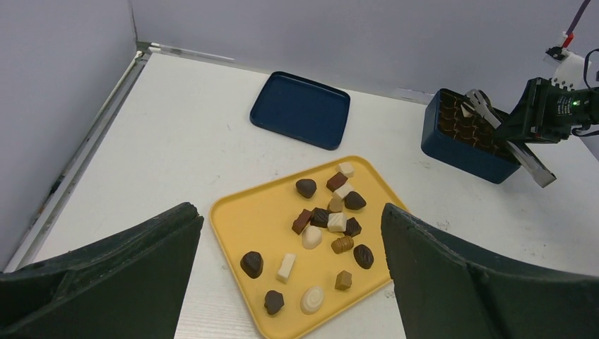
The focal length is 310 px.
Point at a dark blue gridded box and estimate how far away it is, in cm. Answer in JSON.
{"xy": [458, 143], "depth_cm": 58.9}
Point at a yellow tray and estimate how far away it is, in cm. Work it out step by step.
Location: (252, 215)
Edge pixels: (290, 176), (348, 306)
Span in pixels = √((348 − 290)² + (306 − 176)²) = 142 px
Actual span ≈ 22.1 cm
Distance = focal length × actual span / span in pixels = 310 × 22.1 / 142 = 48.2 cm
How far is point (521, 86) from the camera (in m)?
0.74
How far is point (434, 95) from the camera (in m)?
0.71
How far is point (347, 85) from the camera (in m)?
0.74
